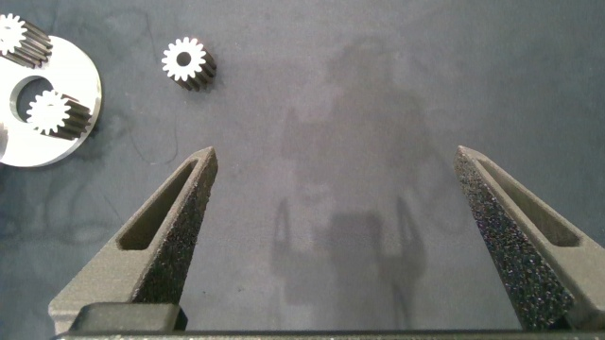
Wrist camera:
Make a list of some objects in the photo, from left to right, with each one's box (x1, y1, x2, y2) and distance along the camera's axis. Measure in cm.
1. small metal gear: [0, 14, 52, 68]; 28.8 cm
2. silver metal ring: [0, 36, 101, 167]; 30.8 cm
3. small metal gear: [26, 91, 91, 140]; 27.9 cm
4. small metal gear: [162, 37, 216, 92]; 28.9 cm

